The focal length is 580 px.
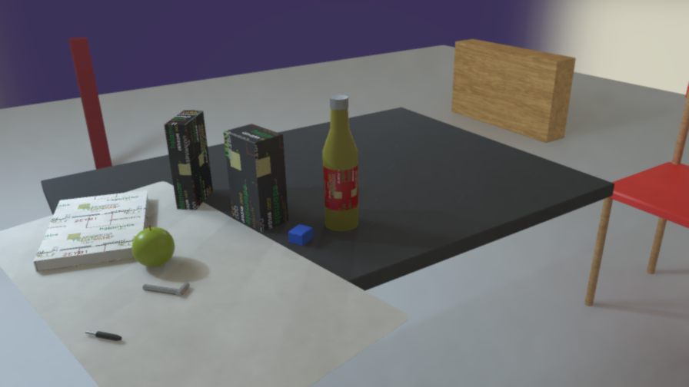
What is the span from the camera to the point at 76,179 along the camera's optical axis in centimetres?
124.5

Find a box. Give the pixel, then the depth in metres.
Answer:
[188,159], 1.050 metres

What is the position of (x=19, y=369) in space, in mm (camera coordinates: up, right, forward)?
(-556, -1024, 1815)

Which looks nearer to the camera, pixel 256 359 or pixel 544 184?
pixel 256 359

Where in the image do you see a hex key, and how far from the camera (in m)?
(167, 289), 0.834 m

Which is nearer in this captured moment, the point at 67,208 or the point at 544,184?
the point at 67,208

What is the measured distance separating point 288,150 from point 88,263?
0.583 metres

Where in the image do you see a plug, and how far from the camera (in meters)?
[105,335], 0.741 meters

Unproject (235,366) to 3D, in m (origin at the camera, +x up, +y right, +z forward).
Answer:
(-0.209, -0.131, 0.693)

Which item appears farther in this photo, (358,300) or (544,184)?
(544,184)

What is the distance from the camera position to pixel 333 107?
0.932 m

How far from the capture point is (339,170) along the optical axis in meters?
0.958

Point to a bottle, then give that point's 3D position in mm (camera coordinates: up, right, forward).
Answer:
(340, 170), at (39, -7, 957)

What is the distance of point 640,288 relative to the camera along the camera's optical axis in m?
2.163

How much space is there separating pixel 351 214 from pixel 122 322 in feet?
1.332

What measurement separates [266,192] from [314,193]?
7.10 inches

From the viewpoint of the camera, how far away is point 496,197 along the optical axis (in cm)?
112.0

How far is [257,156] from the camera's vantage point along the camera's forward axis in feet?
3.120

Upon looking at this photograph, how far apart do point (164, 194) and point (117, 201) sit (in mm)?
99

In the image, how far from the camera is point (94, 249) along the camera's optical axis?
92.0cm

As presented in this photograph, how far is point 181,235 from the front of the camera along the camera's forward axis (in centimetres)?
100.1
